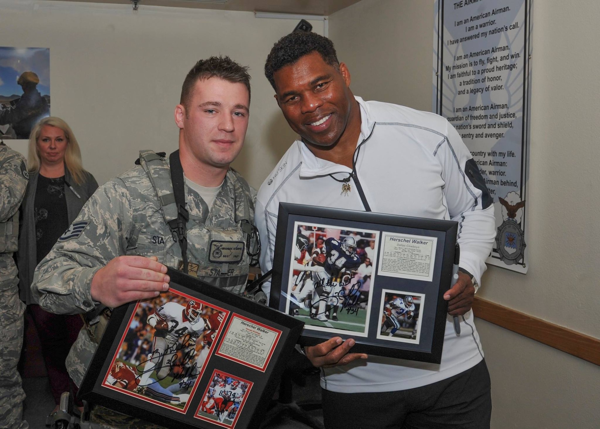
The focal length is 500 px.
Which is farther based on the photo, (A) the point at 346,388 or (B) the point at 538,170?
(B) the point at 538,170

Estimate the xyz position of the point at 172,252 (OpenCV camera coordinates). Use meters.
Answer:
(-0.42, 0.12, 1.63)

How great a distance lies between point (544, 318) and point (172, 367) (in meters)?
1.84

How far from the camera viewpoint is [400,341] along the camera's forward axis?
1435 mm

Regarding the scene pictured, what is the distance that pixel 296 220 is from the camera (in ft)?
4.75

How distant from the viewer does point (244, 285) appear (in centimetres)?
179

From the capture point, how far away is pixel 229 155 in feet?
5.53

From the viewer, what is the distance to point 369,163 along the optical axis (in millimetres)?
1609

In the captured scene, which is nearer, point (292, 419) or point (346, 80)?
point (346, 80)

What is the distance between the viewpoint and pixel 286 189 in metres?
1.68

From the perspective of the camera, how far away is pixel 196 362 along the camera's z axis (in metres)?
1.35

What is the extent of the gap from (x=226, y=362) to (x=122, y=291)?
35cm

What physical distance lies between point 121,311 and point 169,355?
0.58ft

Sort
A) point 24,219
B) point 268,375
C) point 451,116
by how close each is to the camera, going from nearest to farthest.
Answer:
1. point 268,375
2. point 451,116
3. point 24,219

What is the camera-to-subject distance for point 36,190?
3.63 metres

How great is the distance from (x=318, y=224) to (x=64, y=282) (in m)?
0.73

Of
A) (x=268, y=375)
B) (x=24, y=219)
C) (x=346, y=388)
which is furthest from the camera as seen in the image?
(x=24, y=219)

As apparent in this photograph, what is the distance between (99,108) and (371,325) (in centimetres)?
363

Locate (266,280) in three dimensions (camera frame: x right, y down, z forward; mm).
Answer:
(-115, 225, 1688)

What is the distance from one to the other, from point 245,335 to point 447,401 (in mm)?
696

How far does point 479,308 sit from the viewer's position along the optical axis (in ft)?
9.12

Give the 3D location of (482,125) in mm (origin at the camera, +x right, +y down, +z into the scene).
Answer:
(976, -476, 2652)
